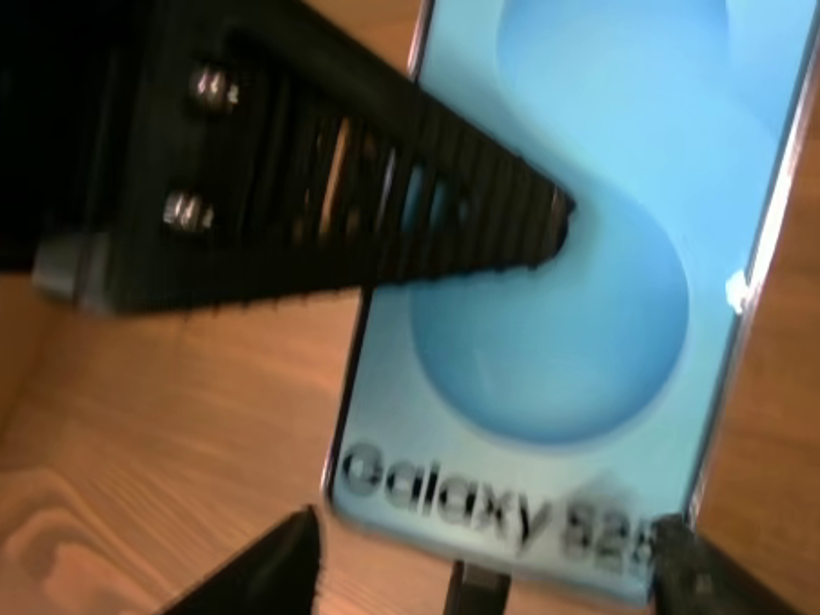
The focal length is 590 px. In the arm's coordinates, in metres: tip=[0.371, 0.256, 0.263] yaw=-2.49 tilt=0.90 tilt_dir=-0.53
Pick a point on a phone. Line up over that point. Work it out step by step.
Phone: at (536, 383)
Where the gripper would land: (523, 543)
Error right in the image: about 0.006 m
Error up in the image: about 0.028 m
Image right, in the arm's axes = (cos(yaw), sin(yaw)) = (cos(-2.49), sin(-2.49)) = (-0.795, -0.606)
Image up, in the arm's axes = (-sin(yaw), cos(yaw)) = (0.606, -0.795)
Move = error right * image right + error up * image up = 0.006 * (-0.795, -0.606) + 0.028 * (0.606, -0.795) = (0.012, -0.026) m
New position = tip + move = (0.371, 0.256) + (0.012, -0.026) = (0.383, 0.230) m
Length of the move = sqrt(0.012^2 + (-0.026)^2) = 0.029 m
Lined up before the move (within 0.02 m)? 0.029 >= 0.02, so no
